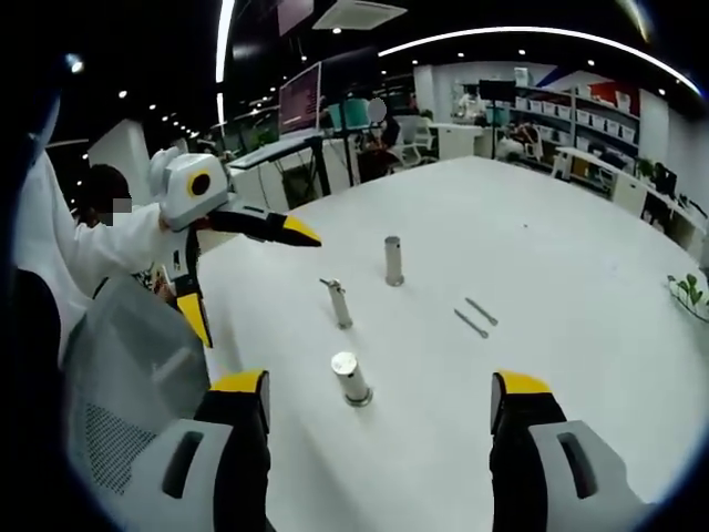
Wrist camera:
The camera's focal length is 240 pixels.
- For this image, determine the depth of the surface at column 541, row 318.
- roughly 0.230 metres
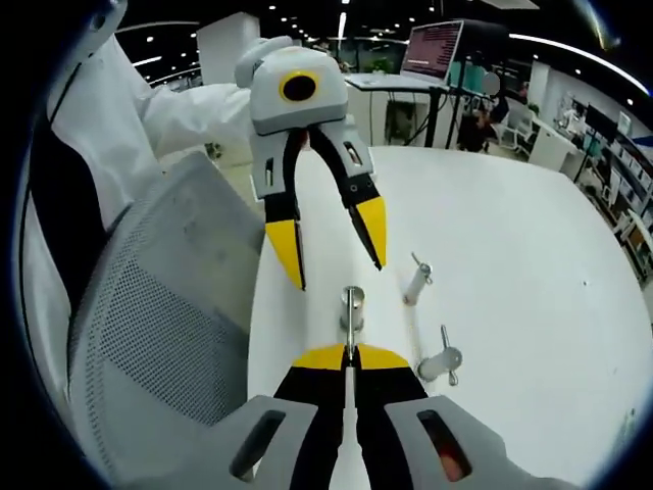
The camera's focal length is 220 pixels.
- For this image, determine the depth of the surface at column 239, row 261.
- roughly 0.292 metres
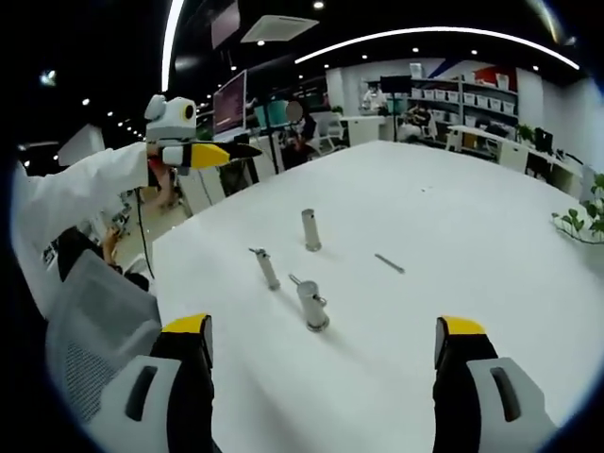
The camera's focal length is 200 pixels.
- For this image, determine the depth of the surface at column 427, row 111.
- roughly 3.657 metres
